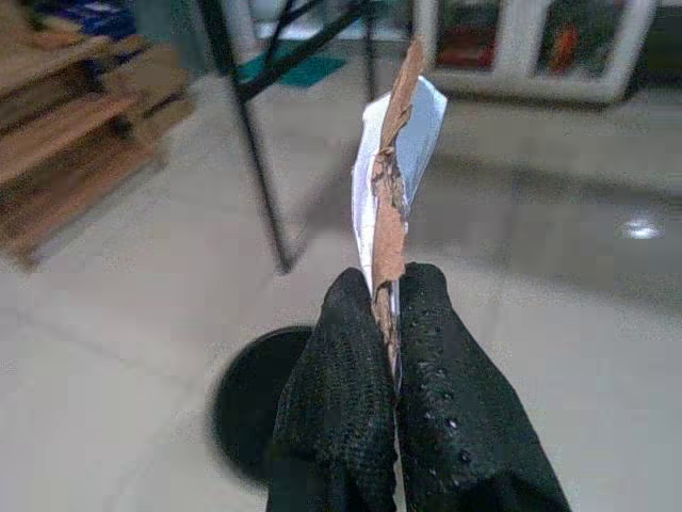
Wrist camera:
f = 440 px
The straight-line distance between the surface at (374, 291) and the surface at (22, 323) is 122 cm.
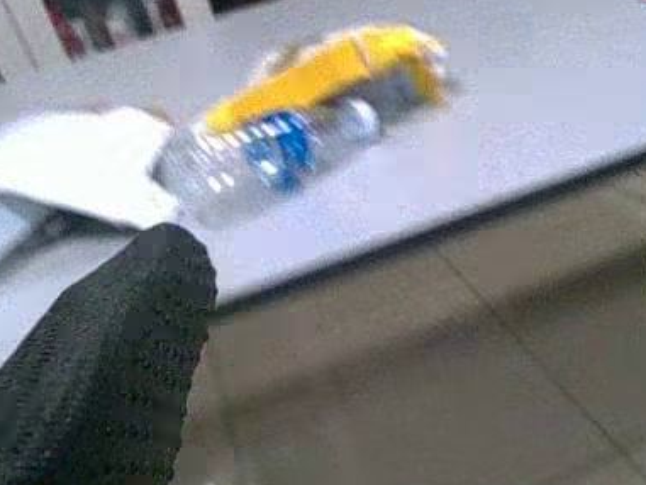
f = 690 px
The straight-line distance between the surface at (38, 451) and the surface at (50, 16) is 142 cm.
